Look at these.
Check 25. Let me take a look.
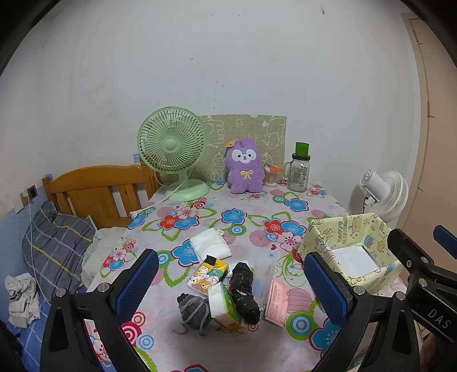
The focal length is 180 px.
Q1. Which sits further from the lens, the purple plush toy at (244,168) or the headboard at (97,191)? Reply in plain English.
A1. The headboard is more distant.

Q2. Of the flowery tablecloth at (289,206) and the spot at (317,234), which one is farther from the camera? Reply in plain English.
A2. The flowery tablecloth at (289,206) is farther.

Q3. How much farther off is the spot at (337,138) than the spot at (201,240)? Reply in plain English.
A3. Close to 30.3 cm.

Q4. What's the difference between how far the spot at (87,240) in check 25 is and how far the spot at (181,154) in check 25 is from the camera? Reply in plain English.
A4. 15.5 cm, approximately.

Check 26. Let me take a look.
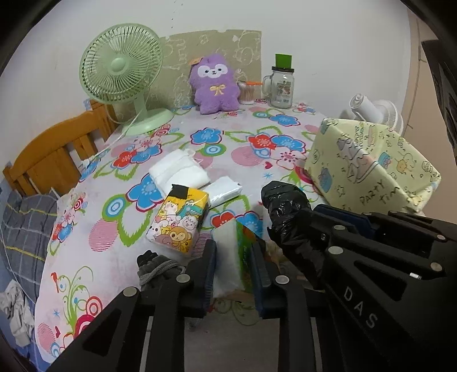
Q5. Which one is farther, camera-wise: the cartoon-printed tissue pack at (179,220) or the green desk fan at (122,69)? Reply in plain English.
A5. The green desk fan is the farther one.

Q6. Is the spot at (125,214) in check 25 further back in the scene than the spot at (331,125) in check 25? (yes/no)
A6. Yes.

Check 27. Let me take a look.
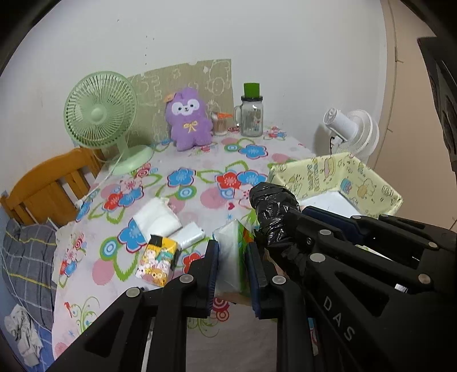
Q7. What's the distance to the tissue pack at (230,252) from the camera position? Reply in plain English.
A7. Close to 10.8 cm.

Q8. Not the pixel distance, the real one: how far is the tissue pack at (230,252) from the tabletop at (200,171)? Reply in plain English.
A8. Just about 34.8 cm.

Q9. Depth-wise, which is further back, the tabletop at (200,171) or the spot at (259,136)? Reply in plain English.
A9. The spot at (259,136) is further.

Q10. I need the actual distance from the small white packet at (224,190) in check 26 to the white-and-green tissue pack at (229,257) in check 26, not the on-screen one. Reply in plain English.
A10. approx 12.6 cm

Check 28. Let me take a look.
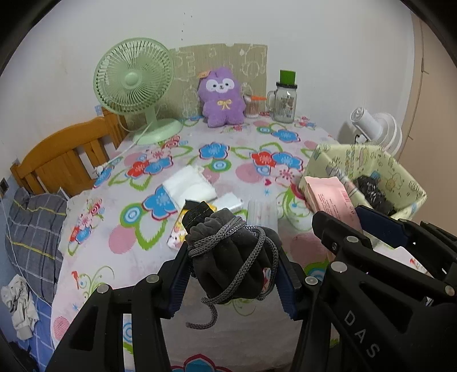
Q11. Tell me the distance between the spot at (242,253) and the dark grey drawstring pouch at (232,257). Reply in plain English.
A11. They're about 0.7 cm apart.

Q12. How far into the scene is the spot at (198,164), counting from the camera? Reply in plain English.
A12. 37.6 cm or so.

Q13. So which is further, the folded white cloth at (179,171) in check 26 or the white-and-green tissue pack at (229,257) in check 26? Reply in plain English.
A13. The folded white cloth is further away.

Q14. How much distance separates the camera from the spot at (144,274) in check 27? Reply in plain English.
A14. I'd estimate 21.3 cm.

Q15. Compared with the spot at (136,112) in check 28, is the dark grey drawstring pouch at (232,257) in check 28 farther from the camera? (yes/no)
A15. No.

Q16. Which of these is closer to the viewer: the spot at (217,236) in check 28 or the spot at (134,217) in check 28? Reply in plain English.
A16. Closer: the spot at (217,236) in check 28

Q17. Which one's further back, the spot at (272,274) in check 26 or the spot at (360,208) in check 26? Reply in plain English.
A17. It would be the spot at (360,208) in check 26.

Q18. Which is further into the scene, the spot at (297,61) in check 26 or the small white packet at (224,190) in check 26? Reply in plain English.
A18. The spot at (297,61) in check 26 is the more distant one.

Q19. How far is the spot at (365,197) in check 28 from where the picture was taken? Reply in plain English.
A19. The camera is 25.9 cm from the spot at (365,197) in check 28.

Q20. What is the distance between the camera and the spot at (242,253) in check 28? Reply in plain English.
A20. Approximately 9.4 cm.

